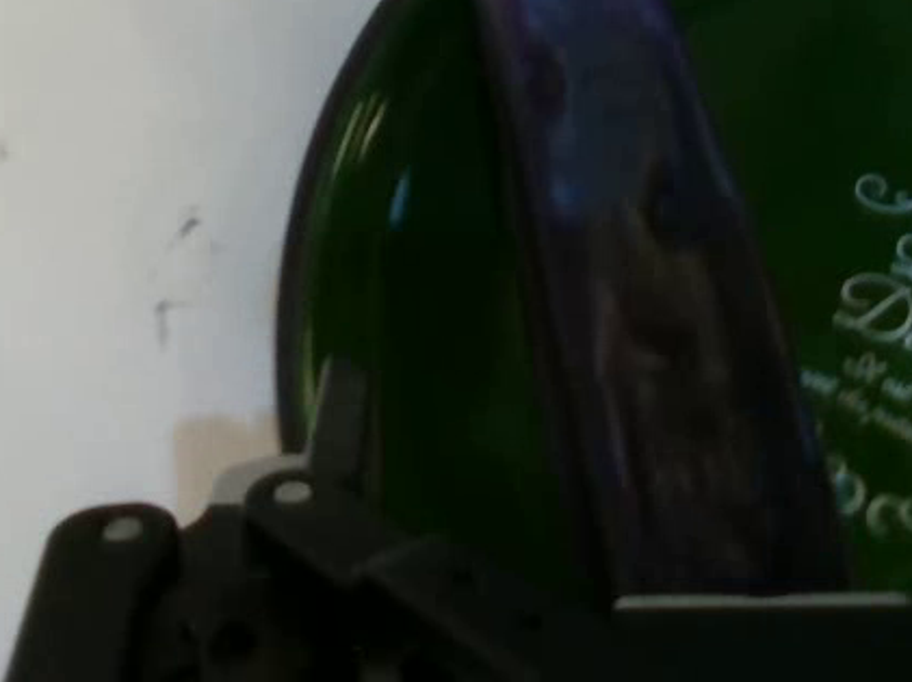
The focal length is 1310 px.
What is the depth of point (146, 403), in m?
0.264
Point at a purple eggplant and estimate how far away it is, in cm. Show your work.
Position in the image: (620, 185)
Opposite edges: (511, 165), (704, 108)
Apparent size = sqrt((704 - 511)^2 + (165 - 108)^2) = 201 px
Physical size: about 3.2 cm
Distance = focal length * physical size / apparent size = 1310 * 3.2 / 201 = 20.9 cm
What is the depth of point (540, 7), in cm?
21.3
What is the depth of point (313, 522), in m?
0.122
